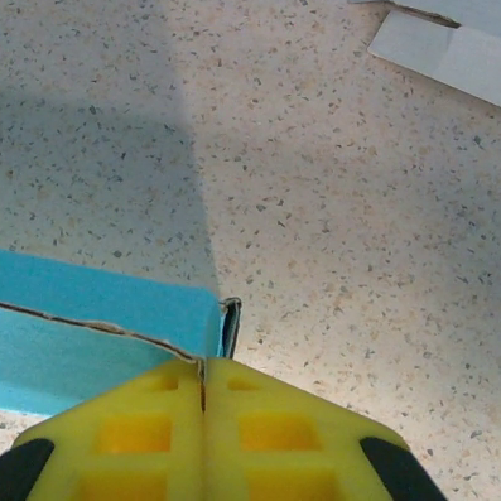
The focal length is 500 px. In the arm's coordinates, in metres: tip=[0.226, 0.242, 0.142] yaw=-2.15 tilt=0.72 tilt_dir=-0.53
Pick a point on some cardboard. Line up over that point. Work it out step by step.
Cardboard: at (496, 22)
Spot straight below the gripper: (215, 356)
Offset right in the picture ≈ 0.132 m
Offset up in the picture ≈ 0.149 m
Picture right, in the arm's axes = (cos(yaw), sin(yaw)) = (cos(-2.15), sin(-2.15)) = (-0.547, -0.837)
Picture up, in the arm's axes = (-sin(yaw), cos(yaw)) = (0.837, -0.547)
Move = offset right × picture right + offset up × picture up = 0.132 × (-0.547, -0.837) + 0.149 × (0.837, -0.547) = (0.053, -0.192) m
Goal = tip + move = (0.226, 0.242) + (0.053, -0.192) = (0.279, 0.050) m
Distance to move = √(0.053² + (-0.192)²) = 0.199 m
Already lined up (within 0.02 m)? 0.199 ≥ 0.02, so no
